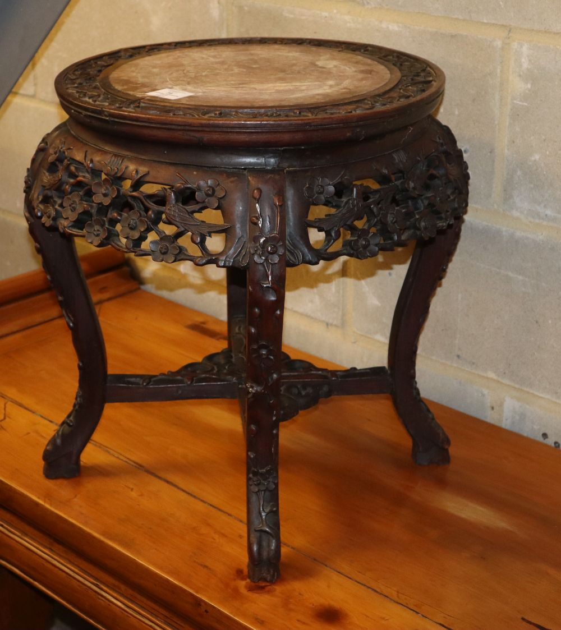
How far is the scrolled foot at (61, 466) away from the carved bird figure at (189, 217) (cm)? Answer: Approximately 43.0 centimetres.
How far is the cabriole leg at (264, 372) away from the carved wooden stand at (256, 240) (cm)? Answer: Approximately 14.0 centimetres.
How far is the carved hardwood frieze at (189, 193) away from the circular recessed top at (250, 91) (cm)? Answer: Approximately 12.1 centimetres.
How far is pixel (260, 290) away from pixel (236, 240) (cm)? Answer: Approximately 5.2 centimetres.
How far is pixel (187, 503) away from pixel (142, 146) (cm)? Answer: Approximately 44.1 centimetres.
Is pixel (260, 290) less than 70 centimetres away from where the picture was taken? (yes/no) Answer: No.
